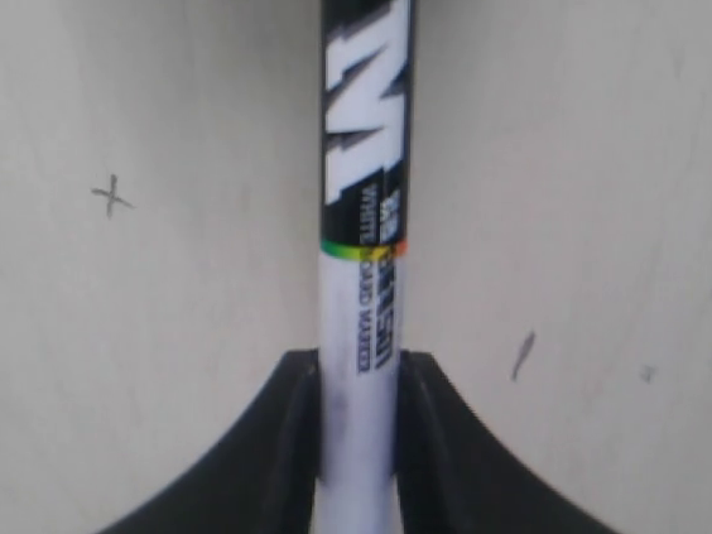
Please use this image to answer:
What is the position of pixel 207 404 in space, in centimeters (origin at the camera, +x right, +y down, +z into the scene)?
(-3.8, 3.5, 16.3)

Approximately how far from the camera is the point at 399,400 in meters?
0.100

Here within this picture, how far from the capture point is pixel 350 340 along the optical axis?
0.094 m

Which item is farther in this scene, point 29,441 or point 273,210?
point 29,441

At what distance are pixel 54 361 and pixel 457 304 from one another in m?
0.101

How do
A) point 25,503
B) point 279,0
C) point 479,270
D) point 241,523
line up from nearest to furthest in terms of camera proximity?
point 241,523 < point 279,0 < point 479,270 < point 25,503

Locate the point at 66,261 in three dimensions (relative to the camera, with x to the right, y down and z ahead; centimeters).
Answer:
(-6.8, -0.1, 14.8)

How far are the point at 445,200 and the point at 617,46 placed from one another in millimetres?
48

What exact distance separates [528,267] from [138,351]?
0.098 meters

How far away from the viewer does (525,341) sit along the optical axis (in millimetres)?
156

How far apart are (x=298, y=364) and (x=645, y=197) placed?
91 millimetres

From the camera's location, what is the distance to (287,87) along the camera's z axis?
0.132 m

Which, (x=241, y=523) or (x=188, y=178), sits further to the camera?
(x=188, y=178)

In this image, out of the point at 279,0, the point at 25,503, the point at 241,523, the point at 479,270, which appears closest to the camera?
the point at 241,523

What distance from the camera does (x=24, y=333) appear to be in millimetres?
155

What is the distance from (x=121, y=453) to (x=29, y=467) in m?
0.025

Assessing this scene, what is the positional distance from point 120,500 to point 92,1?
0.128 metres

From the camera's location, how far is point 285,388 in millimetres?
93

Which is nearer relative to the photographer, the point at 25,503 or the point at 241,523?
the point at 241,523

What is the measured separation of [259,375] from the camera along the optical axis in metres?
0.160

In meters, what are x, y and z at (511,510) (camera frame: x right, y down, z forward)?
(0.017, 0.026, 0.069)

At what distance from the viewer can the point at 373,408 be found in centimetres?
9.7

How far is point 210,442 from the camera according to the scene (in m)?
0.167
